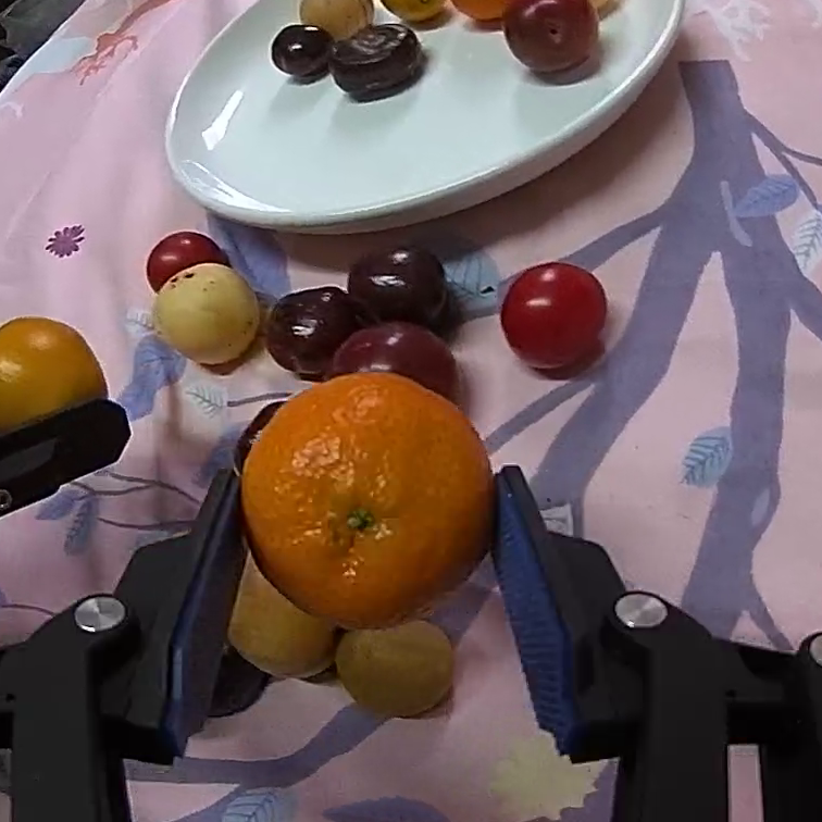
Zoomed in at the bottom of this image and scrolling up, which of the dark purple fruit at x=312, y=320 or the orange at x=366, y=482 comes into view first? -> The orange.
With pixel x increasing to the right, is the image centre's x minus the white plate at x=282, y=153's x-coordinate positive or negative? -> Positive.
